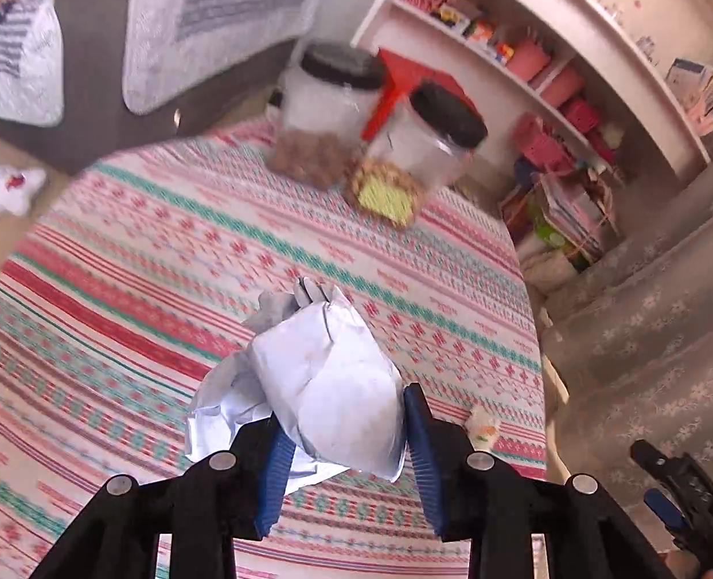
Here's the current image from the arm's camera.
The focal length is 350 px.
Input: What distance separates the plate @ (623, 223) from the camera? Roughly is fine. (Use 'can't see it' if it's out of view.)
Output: can't see it
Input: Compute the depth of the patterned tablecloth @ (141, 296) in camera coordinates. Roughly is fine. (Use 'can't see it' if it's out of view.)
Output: 252 millimeters
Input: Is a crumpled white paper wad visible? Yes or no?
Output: yes
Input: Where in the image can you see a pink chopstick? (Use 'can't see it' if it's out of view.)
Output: can't see it
